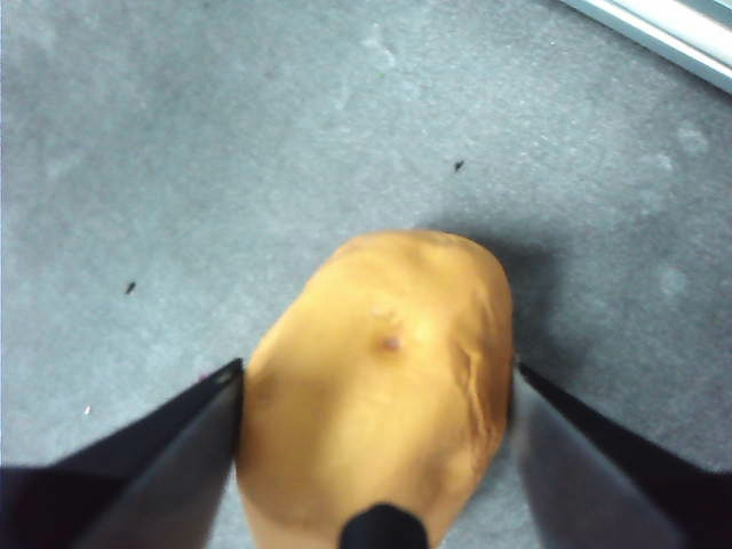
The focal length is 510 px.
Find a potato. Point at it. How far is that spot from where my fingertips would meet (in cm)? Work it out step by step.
Where the fingertips would meet: pixel (374, 372), depth ≈ 13.4 cm
Potato: pixel (378, 383), depth ≈ 10.0 cm
Forward = object depth − fingertip depth = 10.0 − 13.4 = -3.4 cm
Right of the fingertips ≈ 0.1 cm
Down from the fingertips ≈ -0.4 cm
Distance = √(forward² + right² + down²) = √((-3.4)² + 0.1² + (-0.4)²) = 3.4 cm
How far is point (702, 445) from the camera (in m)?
0.139
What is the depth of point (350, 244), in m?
0.122
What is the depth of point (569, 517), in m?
0.096
